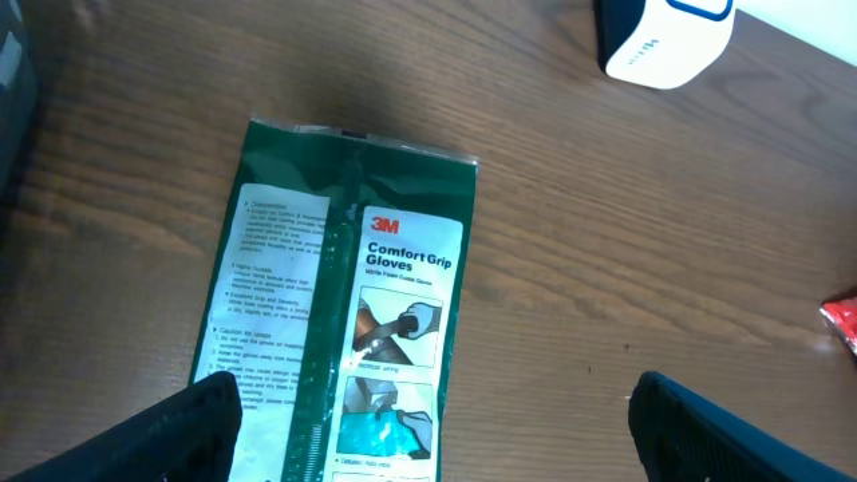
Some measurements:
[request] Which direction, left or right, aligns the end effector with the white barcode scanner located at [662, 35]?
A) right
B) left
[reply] A
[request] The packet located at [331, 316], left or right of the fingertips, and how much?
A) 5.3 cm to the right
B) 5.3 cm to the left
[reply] B
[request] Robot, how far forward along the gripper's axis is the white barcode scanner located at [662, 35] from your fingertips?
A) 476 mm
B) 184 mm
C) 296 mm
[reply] C
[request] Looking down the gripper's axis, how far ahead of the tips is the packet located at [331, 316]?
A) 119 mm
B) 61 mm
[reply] A
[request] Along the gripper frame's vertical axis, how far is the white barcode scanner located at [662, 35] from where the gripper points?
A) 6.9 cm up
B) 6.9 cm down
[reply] A
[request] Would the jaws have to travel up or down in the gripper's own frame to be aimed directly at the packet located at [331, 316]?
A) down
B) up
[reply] A
